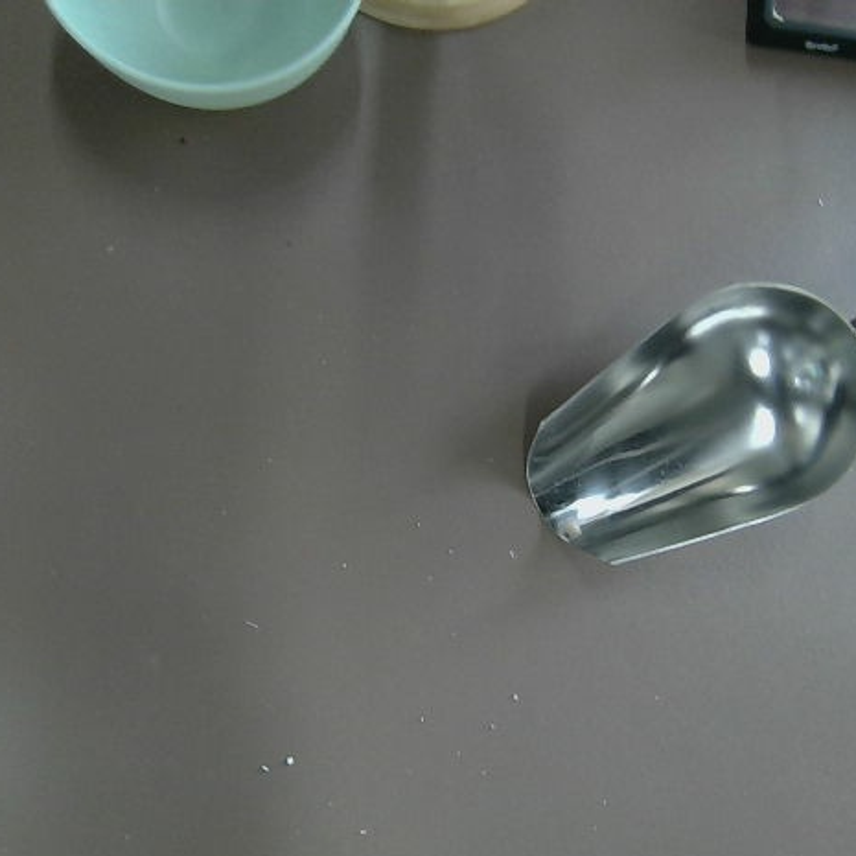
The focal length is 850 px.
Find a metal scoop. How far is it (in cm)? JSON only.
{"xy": [720, 424], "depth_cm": 37.0}
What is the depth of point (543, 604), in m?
0.39
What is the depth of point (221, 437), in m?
0.38
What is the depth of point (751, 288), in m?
0.37
